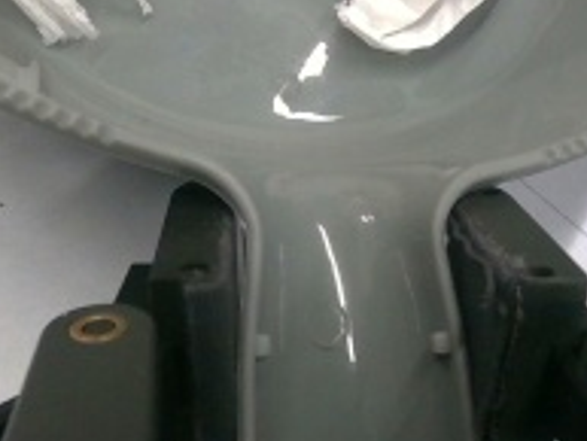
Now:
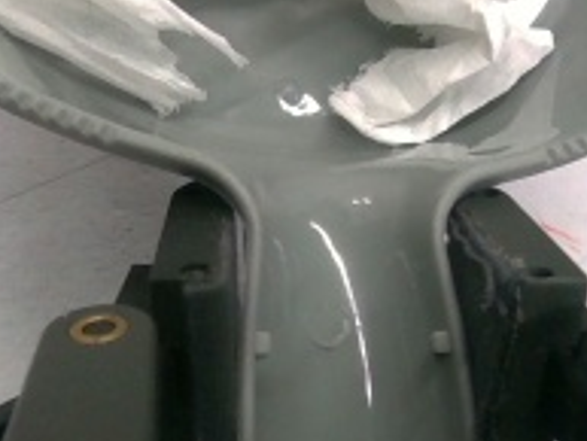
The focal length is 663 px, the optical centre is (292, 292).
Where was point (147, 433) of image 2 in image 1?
on the gripper
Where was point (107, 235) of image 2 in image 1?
out of view
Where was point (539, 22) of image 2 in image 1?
out of view
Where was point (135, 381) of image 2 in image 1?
on the gripper
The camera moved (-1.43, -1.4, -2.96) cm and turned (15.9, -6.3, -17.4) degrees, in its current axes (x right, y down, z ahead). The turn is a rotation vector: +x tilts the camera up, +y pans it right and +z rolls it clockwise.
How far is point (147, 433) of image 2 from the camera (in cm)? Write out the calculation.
In image 1: it moves with the camera, so can't triangulate
Depth by eye: about 6.2 cm
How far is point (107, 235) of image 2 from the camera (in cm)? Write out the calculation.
In image 1: out of view, so can't triangulate
Depth by eye: about 16.4 cm
